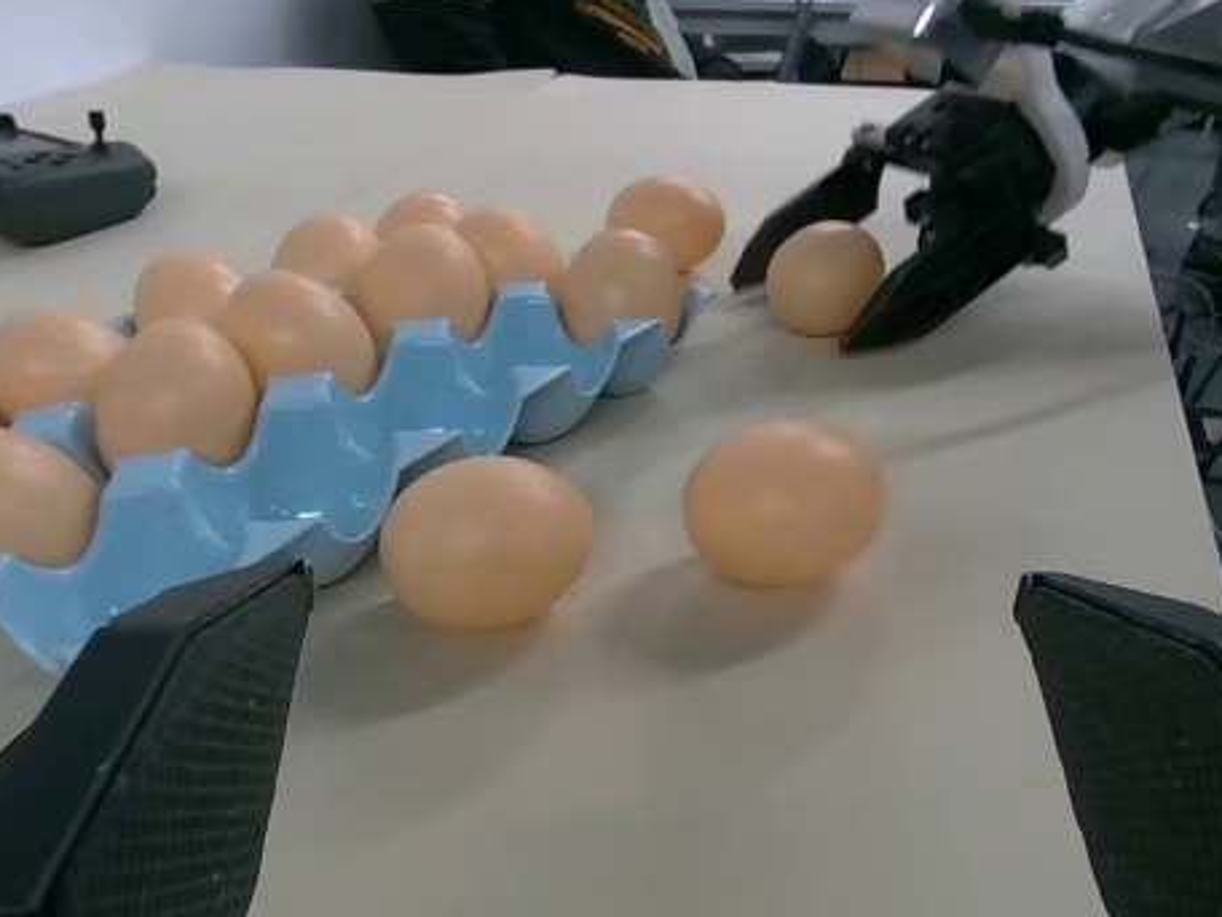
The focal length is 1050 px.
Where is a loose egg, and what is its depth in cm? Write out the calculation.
Pixel: (821, 282)
Endpoints: (787, 329), (855, 227)
Size in the image = √((855 - 787)² + (329 - 227)²) = 123 px
True size ≈ 4.3 cm
Depth = focal length × true size / size in the image = 1050 × 4.3 / 123 = 36.7 cm
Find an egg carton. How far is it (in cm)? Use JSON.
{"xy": [312, 438], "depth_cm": 26.5}
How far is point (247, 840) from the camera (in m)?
0.084
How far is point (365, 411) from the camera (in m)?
0.284
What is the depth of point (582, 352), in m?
0.324
